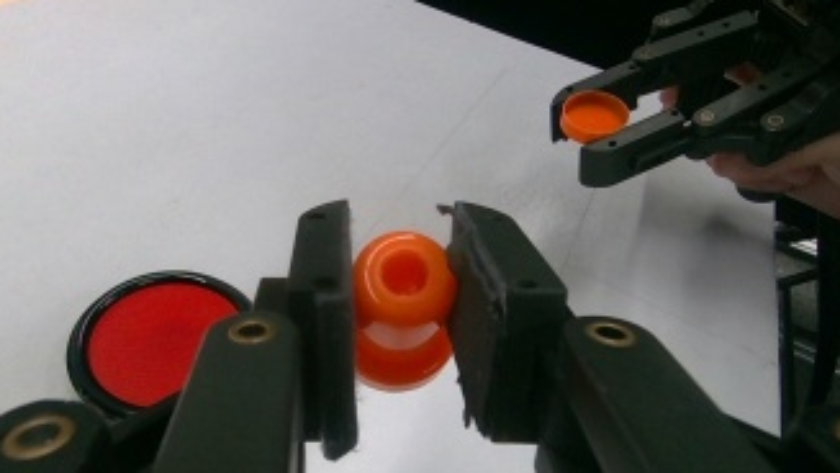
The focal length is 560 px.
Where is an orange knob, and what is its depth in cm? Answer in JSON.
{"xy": [404, 284], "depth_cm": 10.7}
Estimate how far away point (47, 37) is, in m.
0.34
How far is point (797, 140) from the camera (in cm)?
21.1
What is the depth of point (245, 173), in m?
0.29
